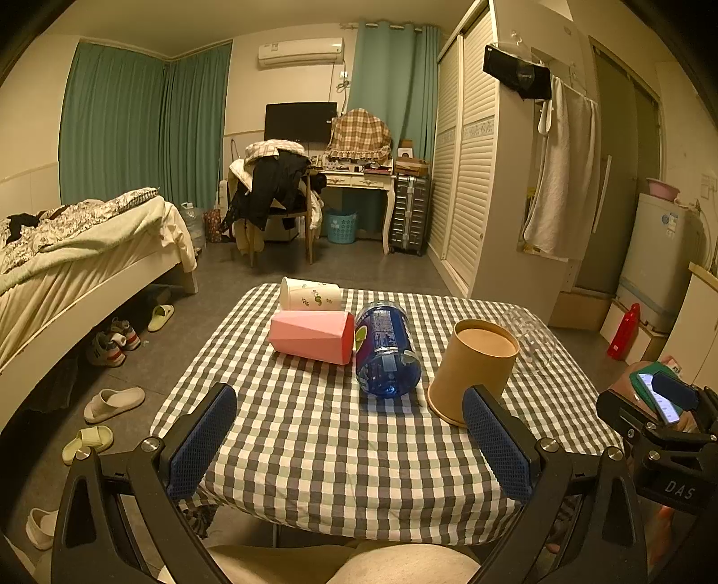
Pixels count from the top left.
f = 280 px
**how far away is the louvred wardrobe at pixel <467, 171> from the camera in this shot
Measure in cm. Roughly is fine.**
approx. 156 cm

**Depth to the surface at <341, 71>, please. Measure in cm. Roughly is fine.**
approx. 204 cm

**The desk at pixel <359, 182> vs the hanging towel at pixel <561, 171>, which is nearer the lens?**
the hanging towel

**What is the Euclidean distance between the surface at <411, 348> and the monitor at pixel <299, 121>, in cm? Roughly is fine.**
approx. 282 cm

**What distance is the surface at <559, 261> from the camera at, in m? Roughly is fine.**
approx. 1.23 m

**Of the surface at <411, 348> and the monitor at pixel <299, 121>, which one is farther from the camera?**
the monitor at pixel <299, 121>

